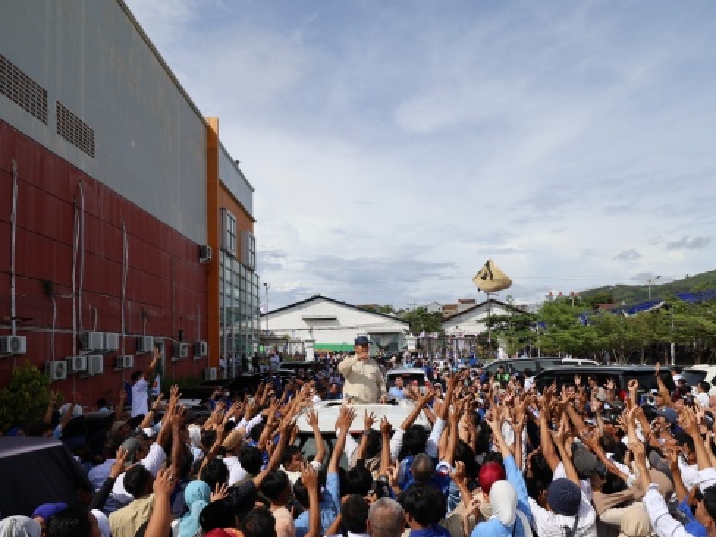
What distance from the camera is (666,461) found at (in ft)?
17.9

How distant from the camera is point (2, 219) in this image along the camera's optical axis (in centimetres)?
1292

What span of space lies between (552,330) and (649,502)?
4296 centimetres

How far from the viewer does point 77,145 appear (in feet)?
53.5

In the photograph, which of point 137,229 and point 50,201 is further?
point 137,229

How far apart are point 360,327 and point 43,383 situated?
59.8 m

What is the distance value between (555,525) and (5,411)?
10891 mm

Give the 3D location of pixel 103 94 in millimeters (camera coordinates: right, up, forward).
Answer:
(-6261, 4281, 18002)

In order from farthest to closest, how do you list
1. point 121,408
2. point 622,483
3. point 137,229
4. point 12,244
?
1. point 137,229
2. point 12,244
3. point 121,408
4. point 622,483

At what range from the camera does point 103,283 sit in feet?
58.9

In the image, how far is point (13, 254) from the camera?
13191mm

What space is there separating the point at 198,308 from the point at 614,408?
2106 cm

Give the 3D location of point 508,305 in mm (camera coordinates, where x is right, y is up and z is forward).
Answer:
(11930, -2969, 56796)

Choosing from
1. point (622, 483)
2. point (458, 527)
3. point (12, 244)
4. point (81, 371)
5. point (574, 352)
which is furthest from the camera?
point (574, 352)

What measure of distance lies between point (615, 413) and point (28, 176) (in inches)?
444

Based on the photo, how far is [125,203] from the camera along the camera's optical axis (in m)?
19.8

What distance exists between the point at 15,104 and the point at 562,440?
12.2 meters

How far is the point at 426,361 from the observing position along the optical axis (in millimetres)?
38986

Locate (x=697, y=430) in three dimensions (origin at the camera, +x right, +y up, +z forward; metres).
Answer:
(2.37, -1.13, 4.94)

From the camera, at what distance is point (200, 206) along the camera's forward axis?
95.7 ft

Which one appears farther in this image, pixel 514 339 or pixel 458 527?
pixel 514 339

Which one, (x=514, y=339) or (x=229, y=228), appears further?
(x=514, y=339)

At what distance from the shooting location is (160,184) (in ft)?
76.8
